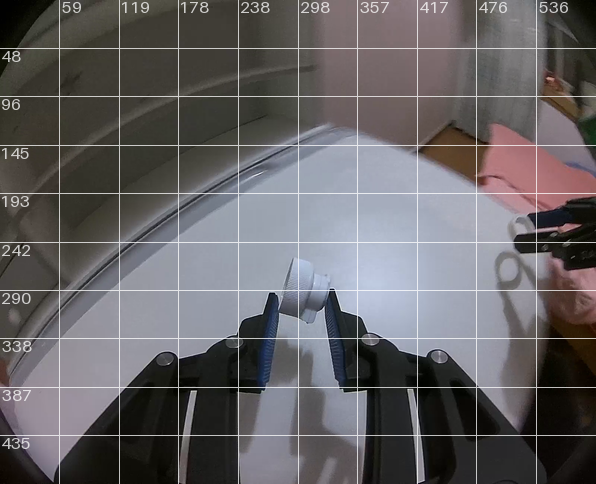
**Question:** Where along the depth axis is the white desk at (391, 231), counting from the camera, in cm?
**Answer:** Roughly 21.0 cm.

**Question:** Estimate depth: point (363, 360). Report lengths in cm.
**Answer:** Roughly 7.1 cm.

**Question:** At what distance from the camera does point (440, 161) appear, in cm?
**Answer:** Roughly 154.7 cm.

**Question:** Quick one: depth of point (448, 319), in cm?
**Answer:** Roughly 14.6 cm.

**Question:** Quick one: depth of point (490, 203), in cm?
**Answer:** Roughly 23.2 cm.

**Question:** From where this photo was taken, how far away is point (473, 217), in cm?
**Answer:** Roughly 21.7 cm.

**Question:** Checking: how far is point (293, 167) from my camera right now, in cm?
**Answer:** Roughly 29.4 cm.

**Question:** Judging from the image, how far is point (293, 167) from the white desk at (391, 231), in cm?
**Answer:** Roughly 15.5 cm.

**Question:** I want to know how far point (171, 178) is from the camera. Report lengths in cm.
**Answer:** Roughly 30.5 cm.

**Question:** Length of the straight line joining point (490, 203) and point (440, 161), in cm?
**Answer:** Roughly 170.8 cm.

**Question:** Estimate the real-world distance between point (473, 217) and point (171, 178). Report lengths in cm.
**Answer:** Roughly 42.2 cm.

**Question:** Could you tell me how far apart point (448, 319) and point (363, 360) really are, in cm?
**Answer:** Roughly 12.2 cm.

